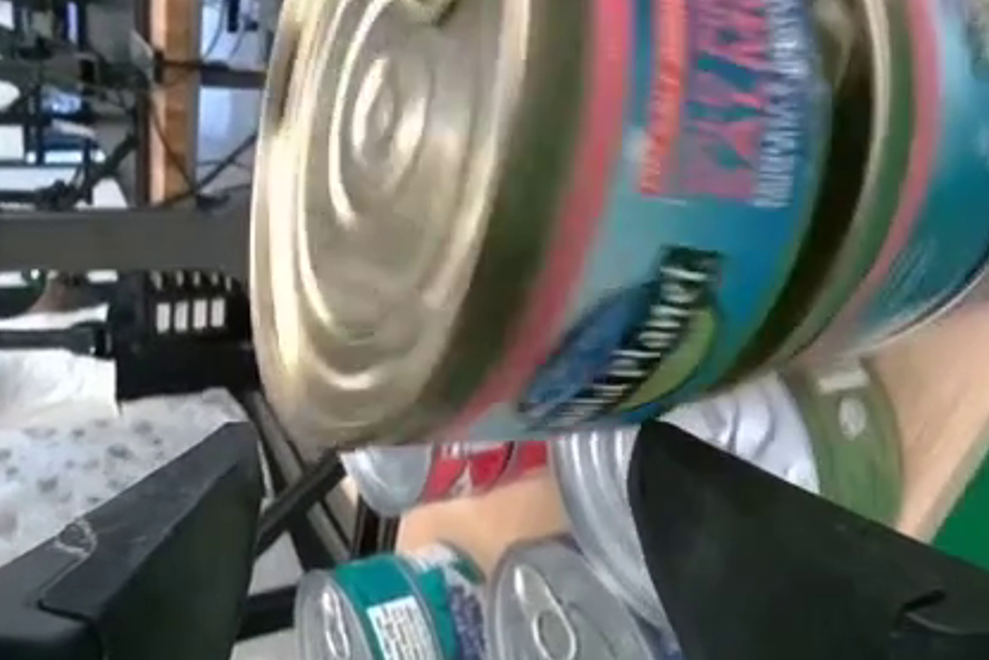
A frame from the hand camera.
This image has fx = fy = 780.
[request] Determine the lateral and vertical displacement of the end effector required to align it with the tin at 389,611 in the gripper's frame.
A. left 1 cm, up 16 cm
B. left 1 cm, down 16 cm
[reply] B
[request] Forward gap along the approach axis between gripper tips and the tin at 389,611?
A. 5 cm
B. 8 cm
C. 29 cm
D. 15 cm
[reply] D
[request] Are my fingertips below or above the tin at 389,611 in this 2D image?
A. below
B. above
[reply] B
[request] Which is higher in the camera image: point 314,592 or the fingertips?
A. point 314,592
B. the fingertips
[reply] B
